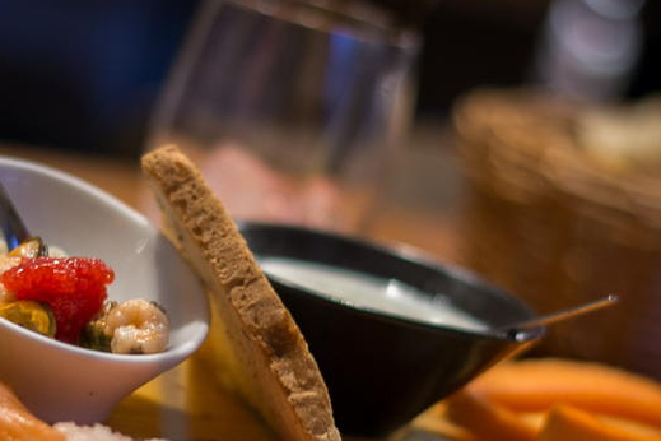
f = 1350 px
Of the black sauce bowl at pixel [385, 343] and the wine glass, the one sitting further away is the wine glass.
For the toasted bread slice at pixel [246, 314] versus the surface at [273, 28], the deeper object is the surface at [273, 28].
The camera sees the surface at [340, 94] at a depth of fifty-three centimetres.
